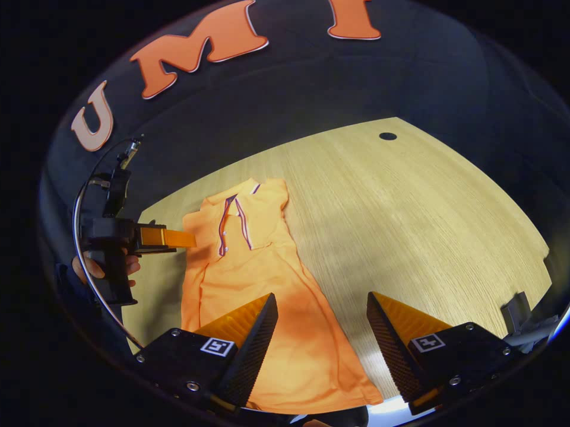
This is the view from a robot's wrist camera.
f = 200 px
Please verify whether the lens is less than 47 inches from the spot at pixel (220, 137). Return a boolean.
True

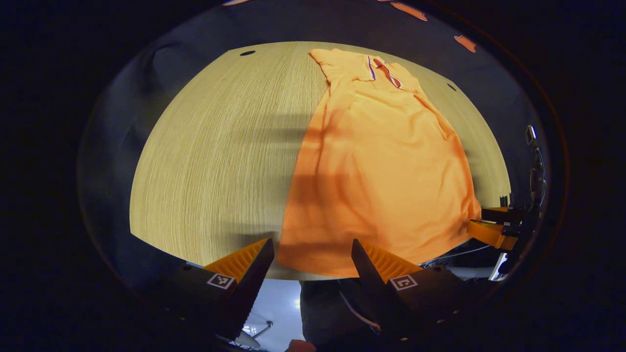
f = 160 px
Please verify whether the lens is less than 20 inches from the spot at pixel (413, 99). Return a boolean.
True

